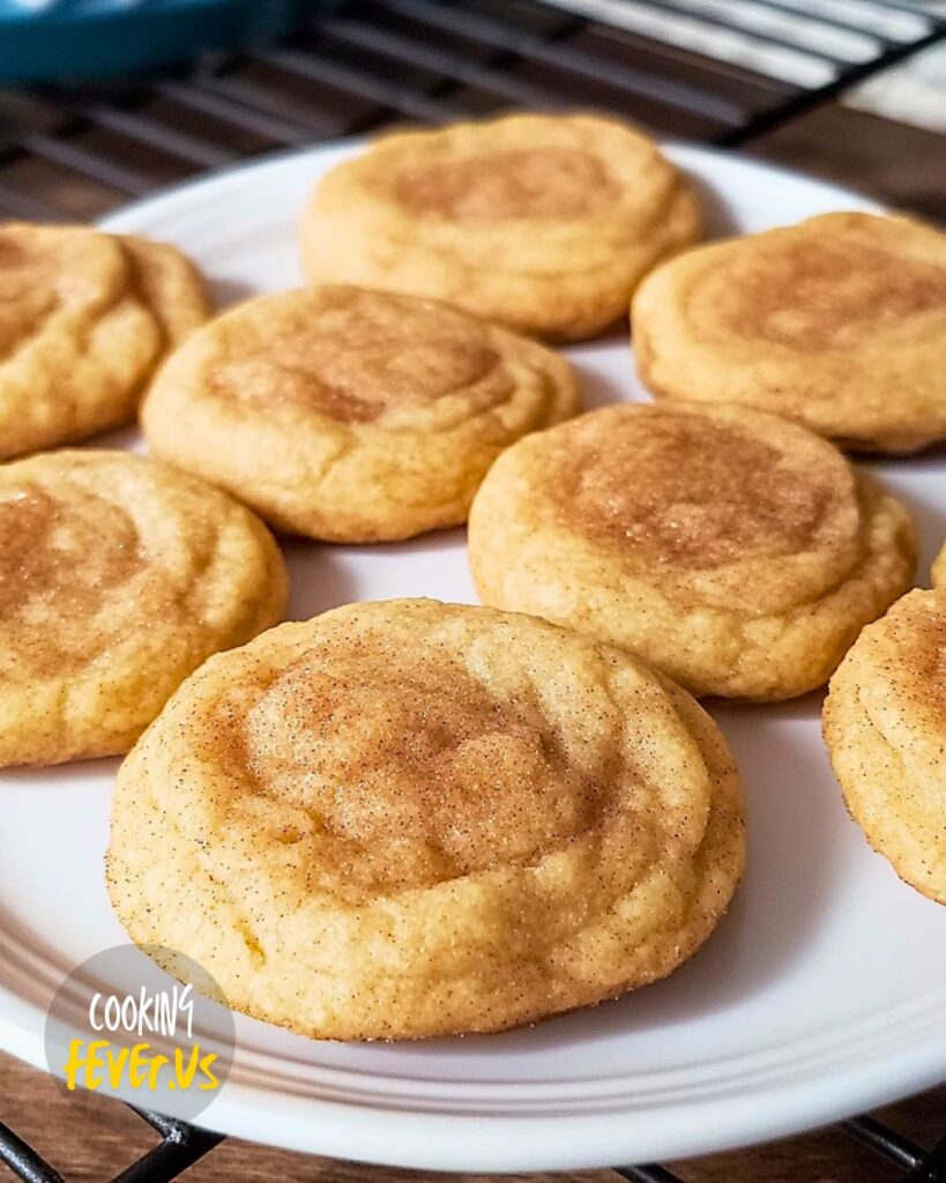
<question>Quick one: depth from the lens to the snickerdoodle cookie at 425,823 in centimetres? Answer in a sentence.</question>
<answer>Relative to the camera, the snickerdoodle cookie at 425,823 sits at a depth of 24.9 centimetres.</answer>
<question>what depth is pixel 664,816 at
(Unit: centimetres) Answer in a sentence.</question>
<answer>Pixel 664,816 appears at a camera distance of 25.8 centimetres.</answer>
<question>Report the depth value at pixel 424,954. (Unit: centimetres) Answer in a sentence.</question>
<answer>The distance between the lens and pixel 424,954 is 24.0 centimetres.</answer>
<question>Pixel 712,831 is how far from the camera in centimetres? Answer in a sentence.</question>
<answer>Looking through the camera, pixel 712,831 is about 26.0 centimetres away.</answer>
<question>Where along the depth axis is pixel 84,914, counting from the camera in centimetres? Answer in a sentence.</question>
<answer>The z-distance from the camera to pixel 84,914 is 26.4 centimetres.</answer>
